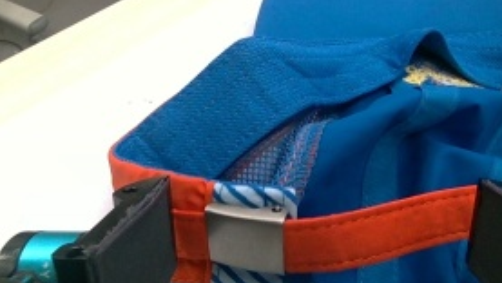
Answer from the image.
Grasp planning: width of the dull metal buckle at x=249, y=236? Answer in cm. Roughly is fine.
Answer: 2
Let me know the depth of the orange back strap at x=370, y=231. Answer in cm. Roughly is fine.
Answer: 10
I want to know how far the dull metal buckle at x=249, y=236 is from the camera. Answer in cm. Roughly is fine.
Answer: 9
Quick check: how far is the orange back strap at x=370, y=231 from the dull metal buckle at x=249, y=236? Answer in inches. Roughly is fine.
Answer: 1
